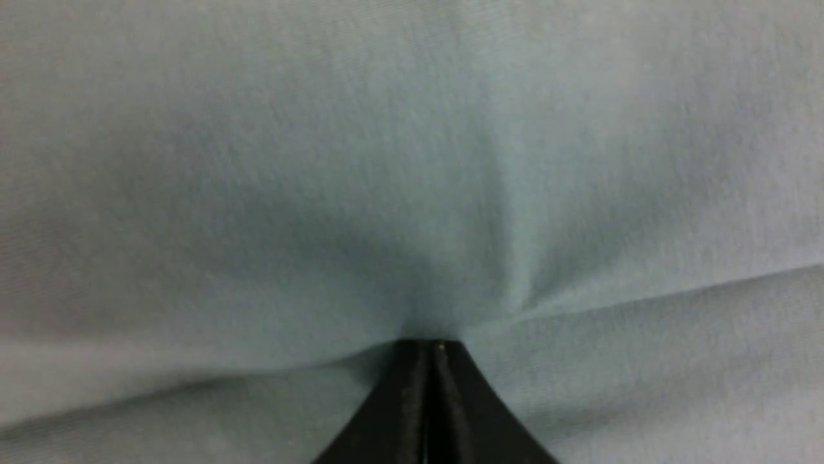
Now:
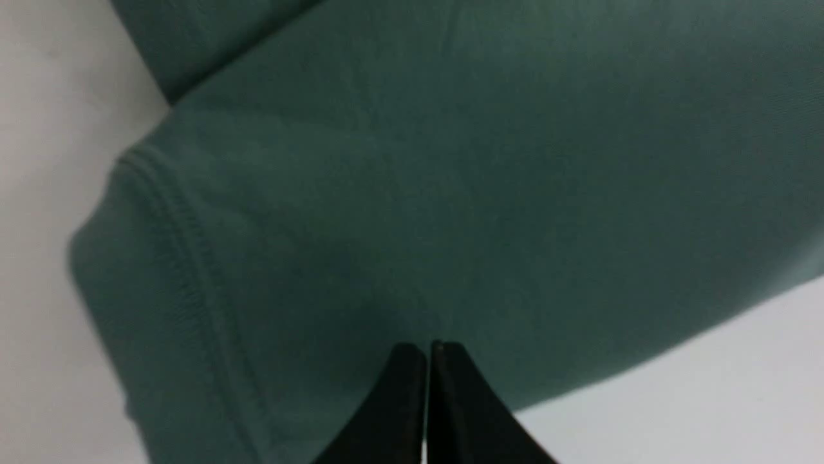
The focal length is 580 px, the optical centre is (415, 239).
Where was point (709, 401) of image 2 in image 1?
out of view
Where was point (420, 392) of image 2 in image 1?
on the gripper
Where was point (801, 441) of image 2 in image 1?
out of view
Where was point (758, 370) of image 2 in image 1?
out of view
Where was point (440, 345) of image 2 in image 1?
on the gripper
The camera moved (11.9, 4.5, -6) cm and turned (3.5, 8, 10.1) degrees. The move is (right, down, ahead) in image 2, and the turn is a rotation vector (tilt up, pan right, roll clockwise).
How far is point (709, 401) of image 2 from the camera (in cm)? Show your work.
Same point in image 1: out of view, so can't triangulate
Estimated depth ≈ 21.8 cm
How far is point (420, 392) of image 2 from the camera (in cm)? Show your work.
Same point in image 1: it moves with the camera, so can't triangulate
Estimated depth ≈ 9.5 cm
